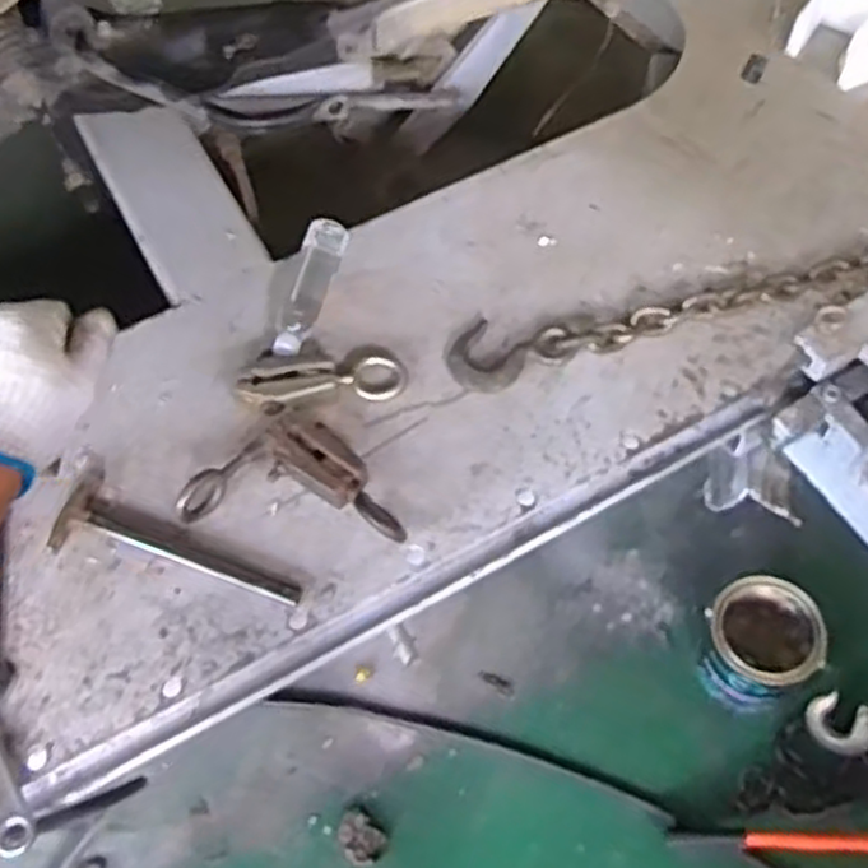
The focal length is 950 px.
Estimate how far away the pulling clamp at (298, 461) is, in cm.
111.9
